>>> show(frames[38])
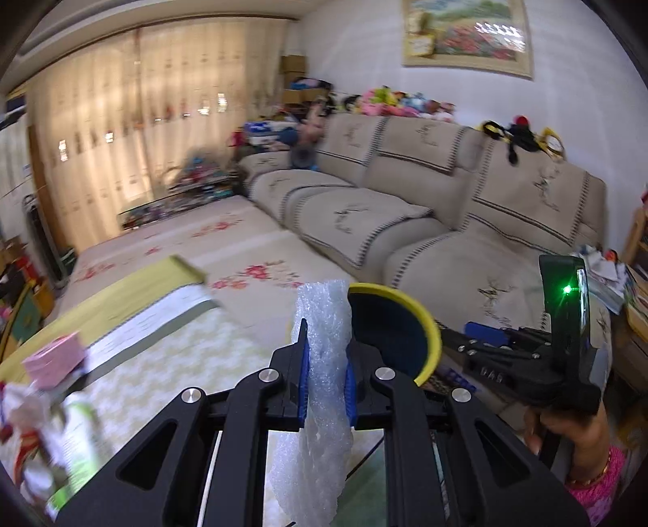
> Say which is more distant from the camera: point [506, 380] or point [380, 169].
Point [380, 169]
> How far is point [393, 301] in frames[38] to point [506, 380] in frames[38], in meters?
Roughly 0.31 m
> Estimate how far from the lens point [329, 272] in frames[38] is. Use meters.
Roughly 1.26 m
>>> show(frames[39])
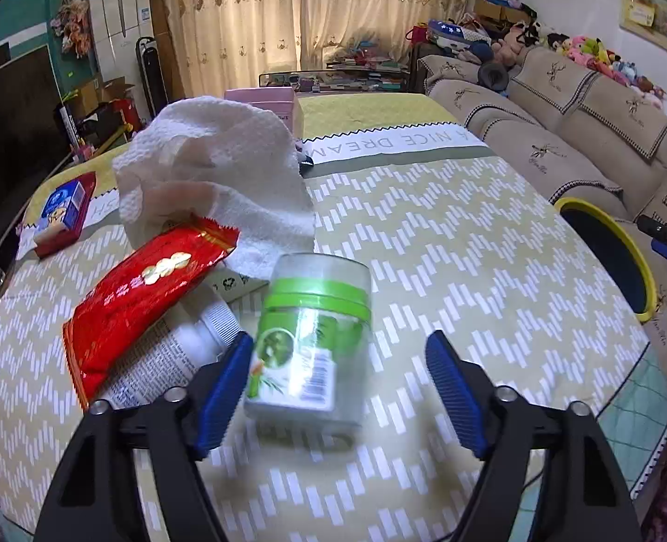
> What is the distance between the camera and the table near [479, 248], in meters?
Roughly 0.19 m
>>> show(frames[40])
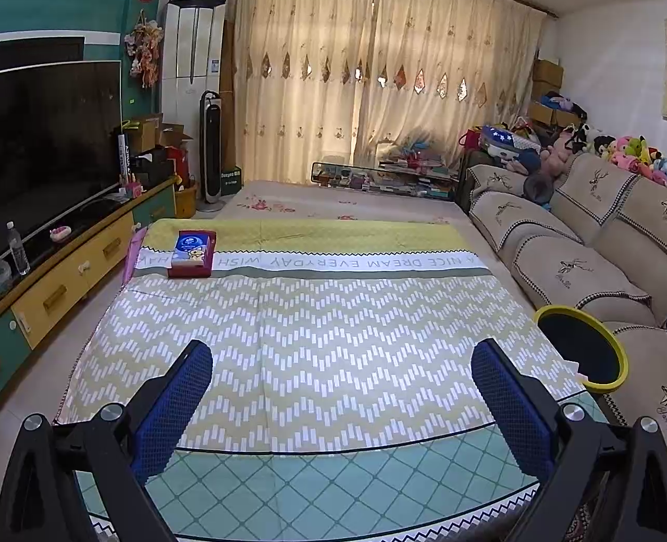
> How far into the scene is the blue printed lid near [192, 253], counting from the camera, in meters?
Roughly 0.44 m
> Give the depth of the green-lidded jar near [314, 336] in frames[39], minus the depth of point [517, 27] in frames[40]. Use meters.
-1.82 m
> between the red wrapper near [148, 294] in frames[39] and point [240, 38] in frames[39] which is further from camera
Point [240, 38] in frames[39]
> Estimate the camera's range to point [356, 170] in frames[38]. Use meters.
Roughly 1.71 m
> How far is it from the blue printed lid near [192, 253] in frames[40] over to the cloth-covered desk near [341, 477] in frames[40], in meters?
Roughly 0.36 m
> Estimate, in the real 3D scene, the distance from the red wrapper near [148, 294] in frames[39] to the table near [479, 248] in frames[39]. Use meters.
Roughly 0.20 m
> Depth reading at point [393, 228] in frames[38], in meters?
Roughly 1.05 m
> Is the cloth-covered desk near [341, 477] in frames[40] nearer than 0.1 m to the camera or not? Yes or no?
No
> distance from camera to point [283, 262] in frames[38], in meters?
Roughly 1.34 m
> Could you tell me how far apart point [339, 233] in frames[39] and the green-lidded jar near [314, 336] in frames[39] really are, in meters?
Roughly 0.11 m
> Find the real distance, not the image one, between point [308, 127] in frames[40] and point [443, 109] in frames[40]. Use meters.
Roughly 1.26 m
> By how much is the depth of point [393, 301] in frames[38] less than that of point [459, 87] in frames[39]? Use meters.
0.92 m
